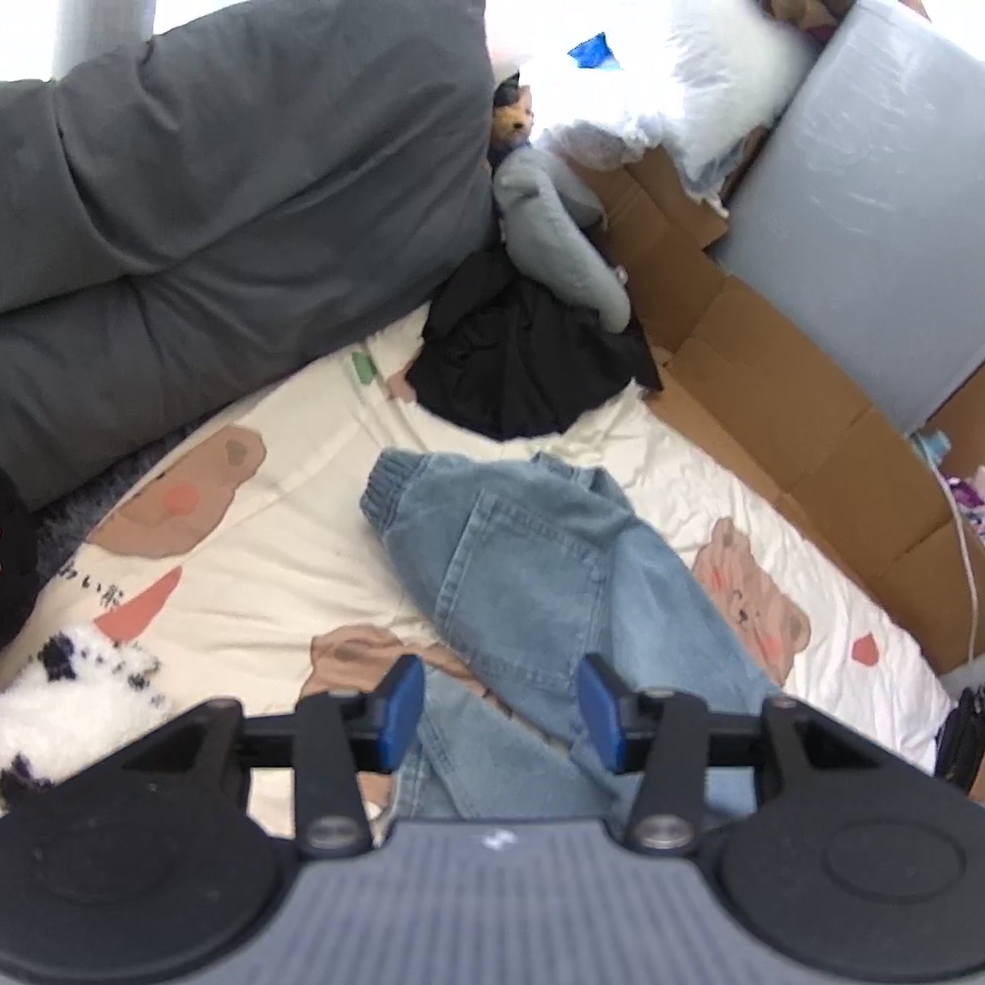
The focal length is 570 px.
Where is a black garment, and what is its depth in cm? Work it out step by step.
Position in the image: (511, 361)
Edge pixels: (431, 308), (600, 405)
Apparent size = √((600 − 431)² + (405 − 308)²) = 195 px
Actual size ≈ 23.7 cm
Depth = focal length × actual size / apparent size = 570 × 23.7 / 195 = 69.3 cm
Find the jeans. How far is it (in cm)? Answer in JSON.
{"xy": [532, 566], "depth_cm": 52.9}
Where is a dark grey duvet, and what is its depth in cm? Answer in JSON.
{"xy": [132, 241], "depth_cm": 35.1}
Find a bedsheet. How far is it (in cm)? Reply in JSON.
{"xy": [241, 559], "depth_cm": 49.2}
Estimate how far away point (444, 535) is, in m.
0.497
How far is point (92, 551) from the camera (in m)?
0.432
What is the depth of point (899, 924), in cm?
3.8
